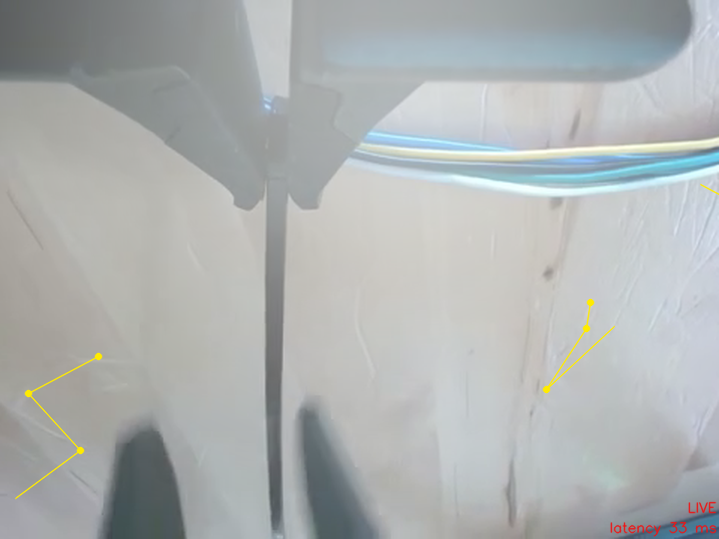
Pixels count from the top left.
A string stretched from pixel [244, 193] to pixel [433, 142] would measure 8 centimetres.
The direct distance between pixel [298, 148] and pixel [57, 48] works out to 4 centimetres.
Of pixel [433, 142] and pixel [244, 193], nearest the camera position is pixel [244, 193].
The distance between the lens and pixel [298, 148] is 8 centimetres.
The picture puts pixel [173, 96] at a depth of 6 centimetres.
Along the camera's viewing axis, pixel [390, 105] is 6 centimetres out.
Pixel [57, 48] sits 3 centimetres from the camera.
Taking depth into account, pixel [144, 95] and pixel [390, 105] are 3 centimetres apart.
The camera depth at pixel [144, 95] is 6 centimetres.
